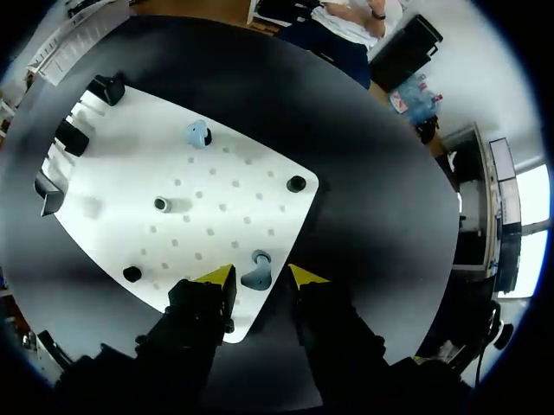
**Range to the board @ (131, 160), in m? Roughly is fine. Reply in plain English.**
Estimated at 0.12 m.

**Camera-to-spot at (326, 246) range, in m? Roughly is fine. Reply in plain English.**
Looks like 0.15 m.

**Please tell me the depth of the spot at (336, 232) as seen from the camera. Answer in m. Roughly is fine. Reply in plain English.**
I'd estimate 0.16 m.

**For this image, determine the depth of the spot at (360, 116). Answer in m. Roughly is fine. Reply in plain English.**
0.19 m or so.

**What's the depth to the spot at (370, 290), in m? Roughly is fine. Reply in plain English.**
The depth is 0.16 m.

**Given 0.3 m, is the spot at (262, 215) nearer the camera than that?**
Yes

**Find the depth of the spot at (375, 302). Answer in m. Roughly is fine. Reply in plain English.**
Approximately 0.16 m.

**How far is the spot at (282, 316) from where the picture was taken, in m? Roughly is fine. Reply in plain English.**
About 0.13 m.

